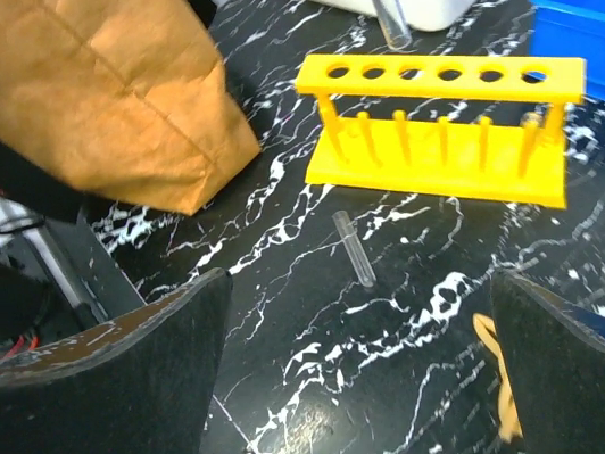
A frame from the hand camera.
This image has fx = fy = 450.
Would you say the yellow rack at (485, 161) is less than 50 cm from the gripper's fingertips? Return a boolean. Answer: true
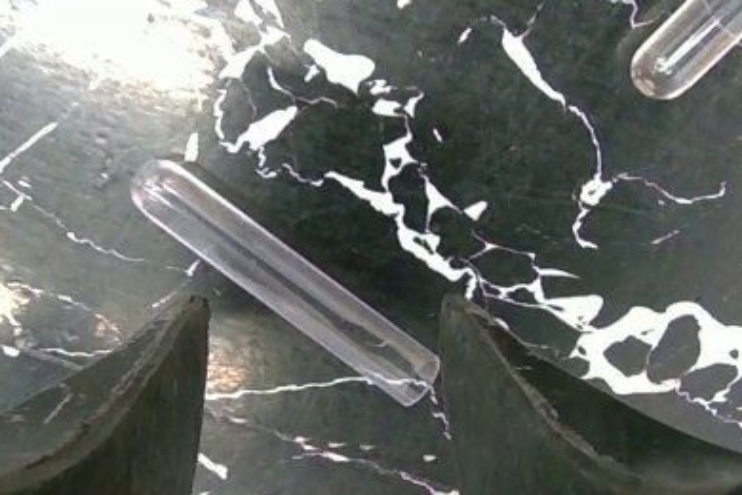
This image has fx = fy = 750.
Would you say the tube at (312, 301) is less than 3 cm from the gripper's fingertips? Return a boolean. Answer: true
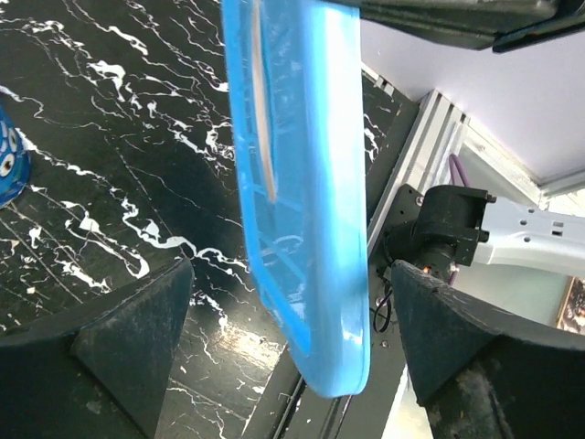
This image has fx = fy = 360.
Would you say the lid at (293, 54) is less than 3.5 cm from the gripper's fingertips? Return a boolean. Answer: false
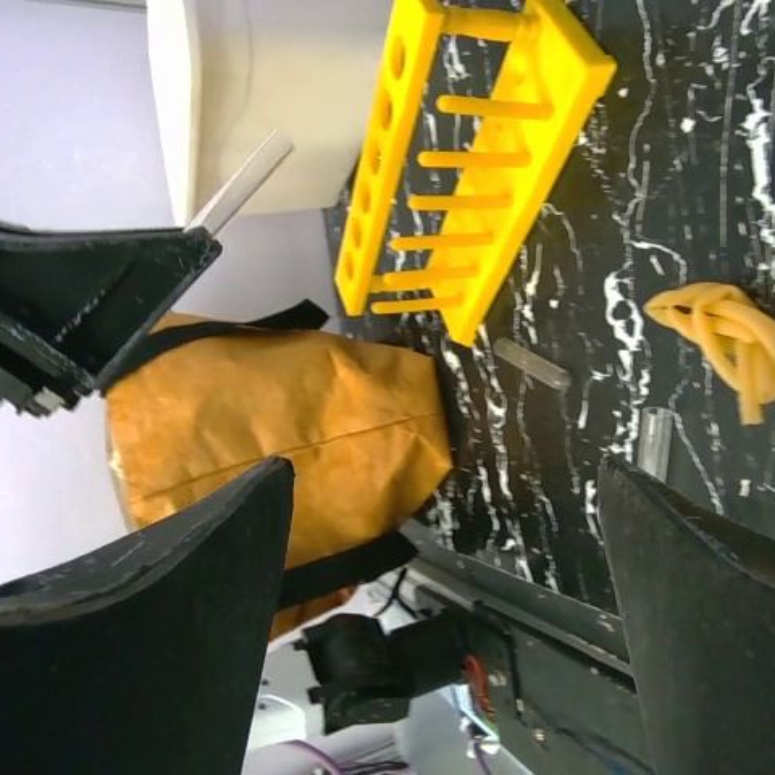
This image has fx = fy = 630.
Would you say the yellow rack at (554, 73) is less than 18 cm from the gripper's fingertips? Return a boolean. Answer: false
